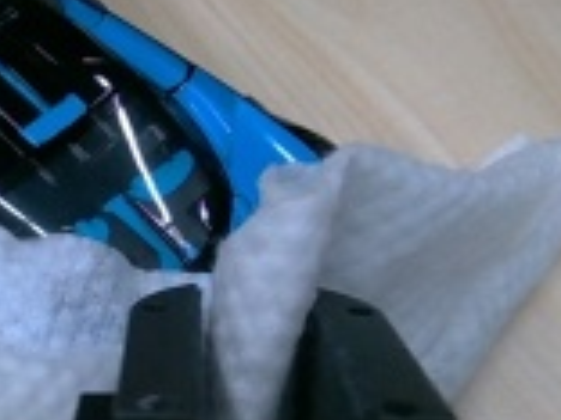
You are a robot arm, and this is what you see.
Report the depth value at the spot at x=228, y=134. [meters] 0.137
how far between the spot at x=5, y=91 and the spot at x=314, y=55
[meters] 0.074
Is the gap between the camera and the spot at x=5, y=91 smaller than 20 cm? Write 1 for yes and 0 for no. 1
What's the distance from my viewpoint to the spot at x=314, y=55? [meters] 0.183
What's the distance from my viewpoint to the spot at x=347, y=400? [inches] 2.9
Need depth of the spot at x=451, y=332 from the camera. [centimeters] 11.9
